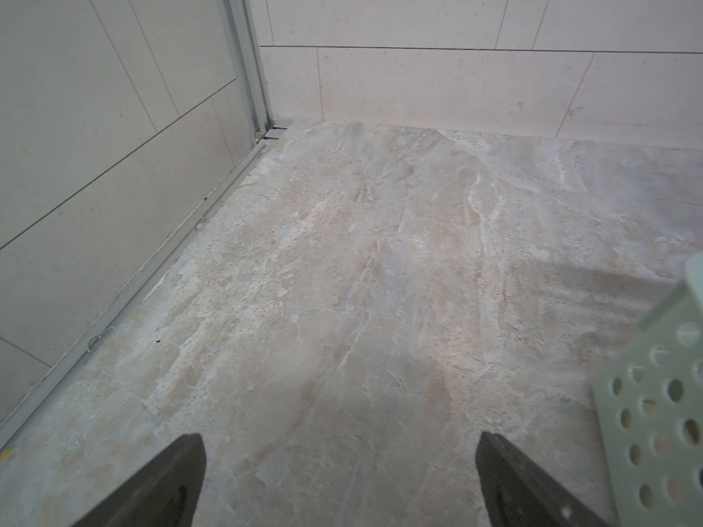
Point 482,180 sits 28.4 centimetres from the camera.
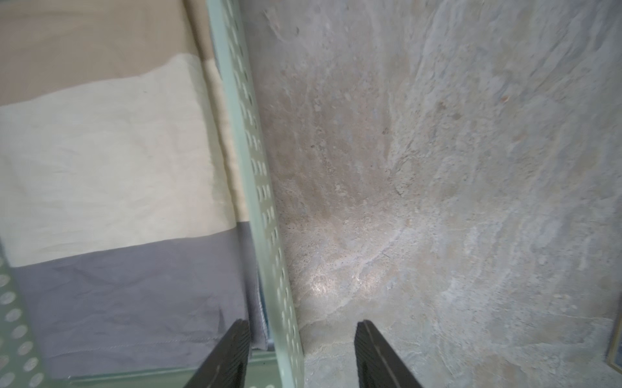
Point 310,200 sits 18.0 centimetres from the camera.
